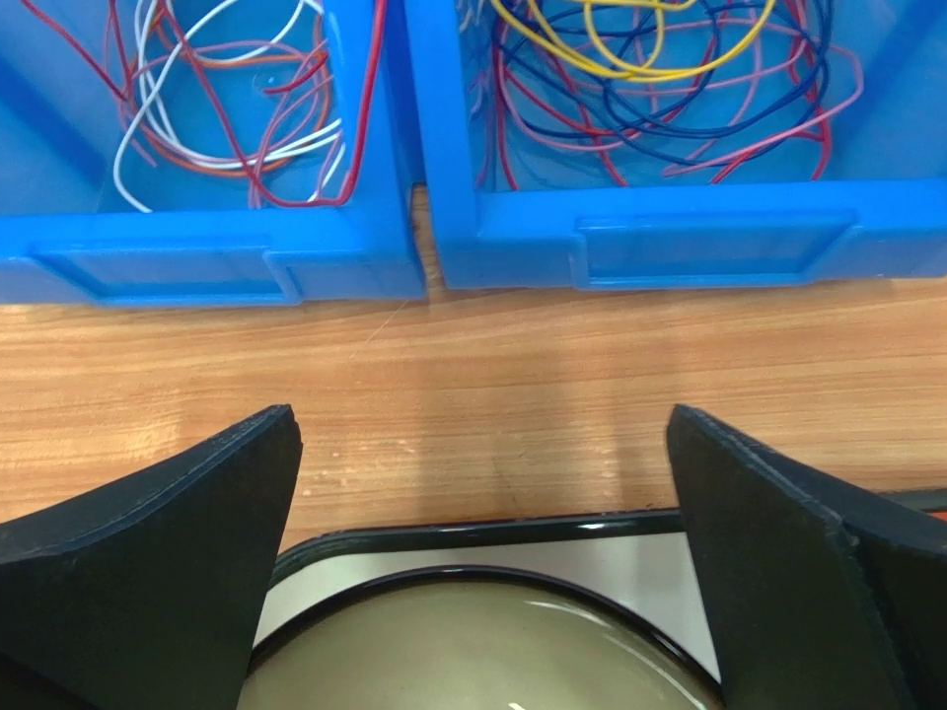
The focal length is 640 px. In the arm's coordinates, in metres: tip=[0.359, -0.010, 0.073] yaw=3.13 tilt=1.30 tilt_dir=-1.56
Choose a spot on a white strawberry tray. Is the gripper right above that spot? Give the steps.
White strawberry tray: pixel (454, 534)
Spot straight below the gripper: (496, 481)
Offset right in the picture ≈ -0.012 m
Offset up in the picture ≈ -0.018 m
Picture right, in the arm's axes = (cos(yaw), sin(yaw)) = (cos(3.13), sin(3.13)) = (-1.000, 0.012)
Picture up, in the arm's axes = (-sin(yaw), cos(yaw)) = (-0.012, -1.000)
Move = offset right × picture right + offset up × picture up = -0.012 × (-1.000, 0.012) + (-0.018) × (-0.012, -1.000) = (0.012, 0.018) m
Goal = tip + move = (0.359, -0.010) + (0.012, 0.018) = (0.371, 0.008) m
Length of the move = √(0.012² + 0.018²) = 0.022 m
Lined up (within 0.02 m)? 0.022 ≥ 0.02, so no
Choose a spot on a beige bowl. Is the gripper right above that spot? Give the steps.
Beige bowl: pixel (483, 658)
Spot straight below the gripper: (496, 481)
Offset right in the picture ≈ 0.000 m
Offset up in the picture ≈ -0.050 m
Picture right, in the arm's axes = (cos(yaw), sin(yaw)) = (cos(3.13), sin(3.13)) = (-1.000, 0.012)
Picture up, in the arm's axes = (-sin(yaw), cos(yaw)) = (-0.012, -1.000)
Move = offset right × picture right + offset up × picture up = 0.000 × (-1.000, 0.012) + (-0.050) × (-0.012, -1.000) = (0.001, 0.050) m
Goal = tip + move = (0.359, -0.010) + (0.001, 0.050) = (0.360, 0.040) m
Length of the move = √(0.001² + 0.050²) = 0.050 m
Lined up (within 0.02 m)? 0.050 ≥ 0.02, so no
